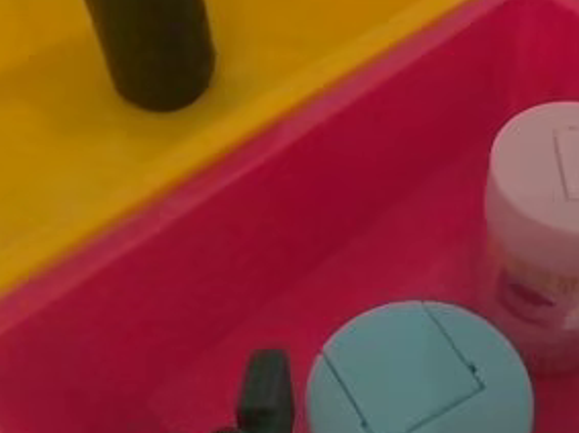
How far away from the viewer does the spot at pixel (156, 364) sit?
approximately 24.9 cm

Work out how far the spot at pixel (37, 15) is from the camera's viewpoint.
approximately 37.3 cm

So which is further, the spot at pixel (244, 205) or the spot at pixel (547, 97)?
the spot at pixel (547, 97)

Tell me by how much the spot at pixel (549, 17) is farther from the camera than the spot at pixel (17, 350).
approximately 5.7 cm

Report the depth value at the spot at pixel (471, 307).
approximately 26.4 cm

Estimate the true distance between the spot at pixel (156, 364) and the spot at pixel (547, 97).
approximately 16.3 cm

